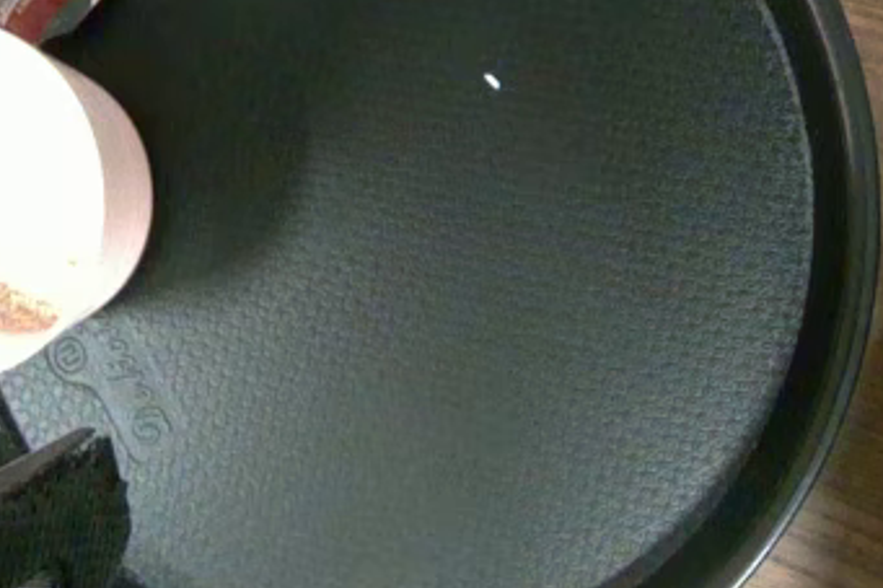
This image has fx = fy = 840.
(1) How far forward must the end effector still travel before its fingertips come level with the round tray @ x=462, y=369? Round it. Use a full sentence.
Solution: To be level with the round tray, the gripper must still advance 17 centimeters.
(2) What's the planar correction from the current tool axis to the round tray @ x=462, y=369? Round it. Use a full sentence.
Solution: The sideways and vertical offset from the gripper's axis to the round tray @ x=462, y=369 is 2 centimeters to the left and 11 centimeters down.
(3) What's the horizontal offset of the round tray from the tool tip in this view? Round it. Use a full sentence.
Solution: Compared with the fingertips, the round tray sits off to the side by 2 centimeters to the left.
